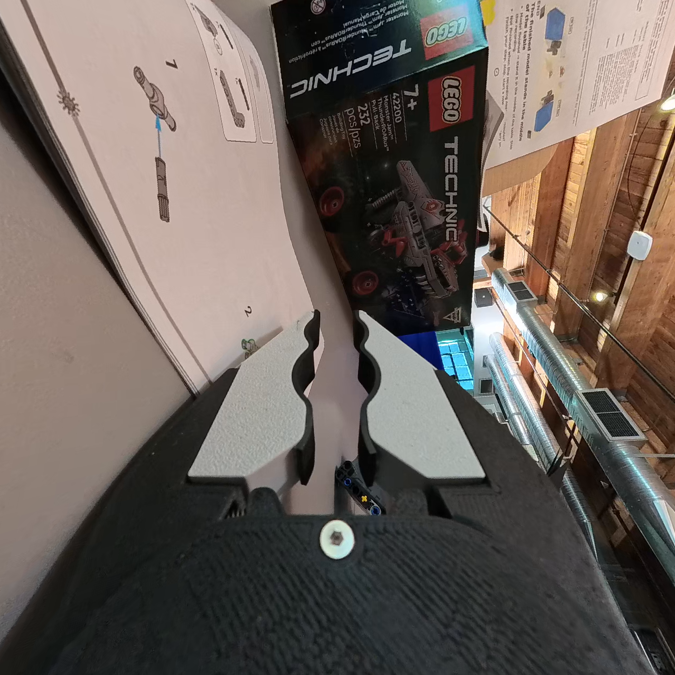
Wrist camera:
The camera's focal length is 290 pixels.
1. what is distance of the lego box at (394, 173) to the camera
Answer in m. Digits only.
0.237
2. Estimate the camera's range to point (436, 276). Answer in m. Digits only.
0.310
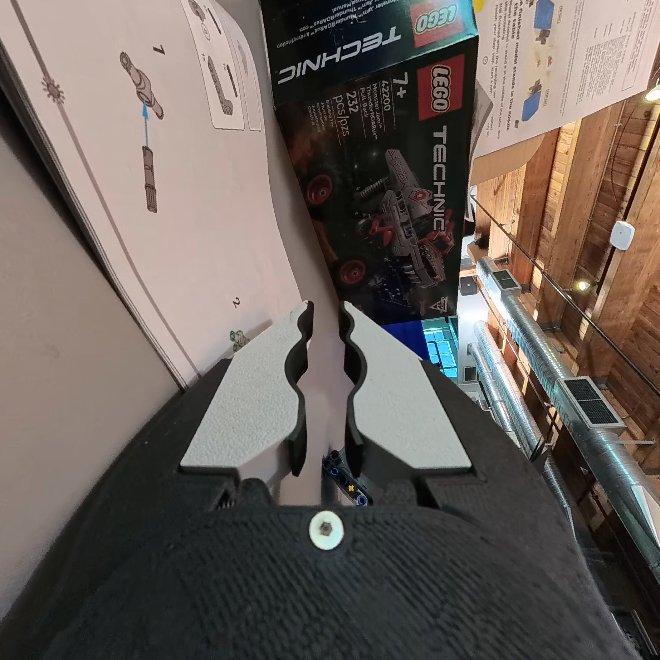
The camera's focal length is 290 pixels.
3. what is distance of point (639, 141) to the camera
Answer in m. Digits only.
3.061
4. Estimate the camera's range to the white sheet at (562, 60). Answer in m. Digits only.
0.345
